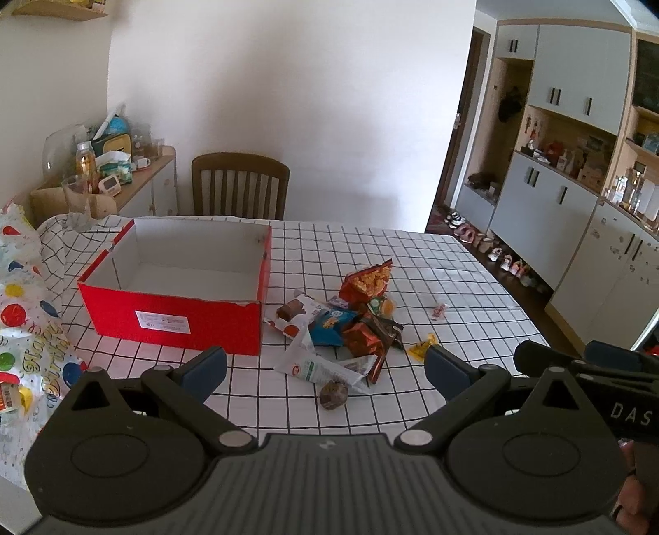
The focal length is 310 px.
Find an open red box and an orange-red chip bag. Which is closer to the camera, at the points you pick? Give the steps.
Open red box: at (177, 317), depth ≈ 36.9 cm
Orange-red chip bag: at (368, 281), depth ≈ 50.5 cm
Comparison: 36.9 < 50.5
Answer: open red box
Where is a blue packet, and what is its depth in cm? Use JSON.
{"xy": [330, 325], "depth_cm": 45.1}
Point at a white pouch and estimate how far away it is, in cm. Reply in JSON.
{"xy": [325, 366], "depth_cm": 38.6}
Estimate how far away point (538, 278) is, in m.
2.09
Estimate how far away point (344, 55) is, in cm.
104.1
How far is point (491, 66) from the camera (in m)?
2.22
